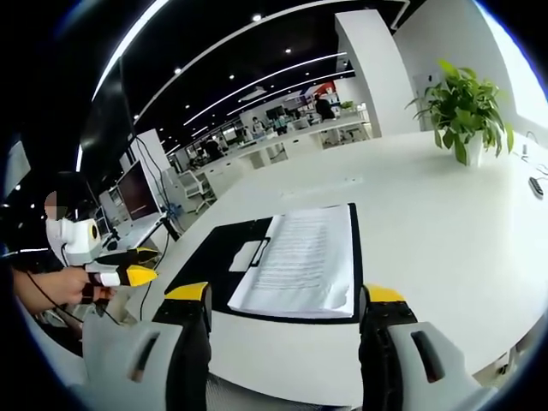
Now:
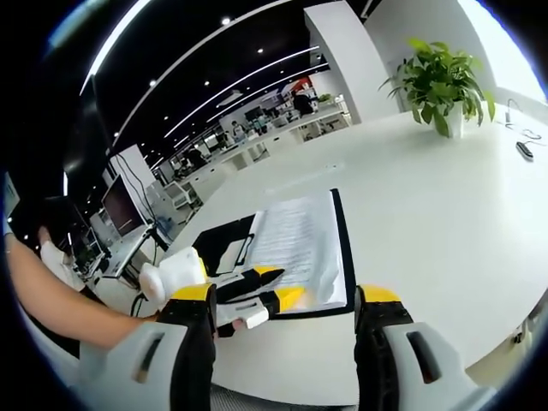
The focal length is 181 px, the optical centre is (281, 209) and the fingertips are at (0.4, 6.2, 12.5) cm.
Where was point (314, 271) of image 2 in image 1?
[326, 279]
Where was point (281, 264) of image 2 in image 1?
[294, 269]
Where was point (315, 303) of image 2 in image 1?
[324, 309]
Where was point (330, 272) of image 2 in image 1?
[341, 283]
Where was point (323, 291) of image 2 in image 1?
[333, 300]
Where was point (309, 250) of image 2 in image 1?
[323, 259]
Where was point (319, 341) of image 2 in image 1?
[325, 345]
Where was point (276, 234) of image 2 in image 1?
[291, 240]
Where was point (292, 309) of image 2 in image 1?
[302, 314]
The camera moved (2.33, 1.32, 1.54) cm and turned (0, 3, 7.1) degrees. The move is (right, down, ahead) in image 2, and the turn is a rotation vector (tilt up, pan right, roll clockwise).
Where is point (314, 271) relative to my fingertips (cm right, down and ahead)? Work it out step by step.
Match in image 1: (326, 279)
Lens distortion: too large to triangulate
Estimated depth ≈ 25.3 cm
Right of the camera ≈ 5.0 cm
Down from the camera ≈ 9.1 cm
From the fingertips = (right, down, depth) - fingertips = (5.0, 9.1, 25.3) - (0.4, 6.2, 12.5) = (4.6, 2.9, 12.8) cm
Between the fingers? no
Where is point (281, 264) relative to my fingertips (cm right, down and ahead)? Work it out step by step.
Match in image 1: (294, 269)
Lens distortion: too large to triangulate
Estimated depth ≈ 30.0 cm
Right of the camera ≈ 0.0 cm
Down from the camera ≈ 9.4 cm
From the fingertips = (right, down, depth) - fingertips = (0.0, 9.4, 30.0) - (0.4, 6.2, 12.5) = (-0.4, 3.2, 17.5) cm
Between the fingers? no
